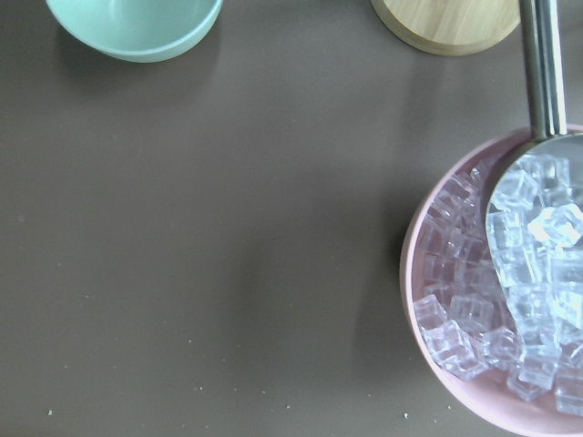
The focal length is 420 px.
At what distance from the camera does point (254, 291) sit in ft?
1.148

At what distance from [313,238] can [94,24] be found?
0.243 m

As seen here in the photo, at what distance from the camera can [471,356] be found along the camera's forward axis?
0.291 meters

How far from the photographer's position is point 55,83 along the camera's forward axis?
35.1 cm

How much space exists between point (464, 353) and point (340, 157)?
0.179m

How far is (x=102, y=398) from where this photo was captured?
1.116 feet

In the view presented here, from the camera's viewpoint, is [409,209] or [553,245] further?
[409,209]

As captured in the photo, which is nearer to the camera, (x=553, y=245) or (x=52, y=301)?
(x=553, y=245)

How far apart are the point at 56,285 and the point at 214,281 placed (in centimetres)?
12.8

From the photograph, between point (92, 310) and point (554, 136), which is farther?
point (92, 310)

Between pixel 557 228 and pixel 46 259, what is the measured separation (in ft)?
1.239

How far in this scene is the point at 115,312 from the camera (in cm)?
34.4

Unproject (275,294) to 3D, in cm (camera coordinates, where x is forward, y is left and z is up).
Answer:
(35.1, 1.4, -6.4)

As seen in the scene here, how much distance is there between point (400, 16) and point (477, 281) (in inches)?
8.87

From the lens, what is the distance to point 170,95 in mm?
355

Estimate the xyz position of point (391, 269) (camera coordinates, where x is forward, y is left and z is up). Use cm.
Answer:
(35.5, -8.3, -4.5)

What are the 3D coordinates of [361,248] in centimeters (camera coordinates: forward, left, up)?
(35.5, -5.8, -2.7)

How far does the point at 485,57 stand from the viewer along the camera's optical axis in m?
0.369

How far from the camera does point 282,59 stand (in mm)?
361

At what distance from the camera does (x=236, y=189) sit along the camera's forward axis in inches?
13.92

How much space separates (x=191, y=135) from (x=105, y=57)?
98 mm
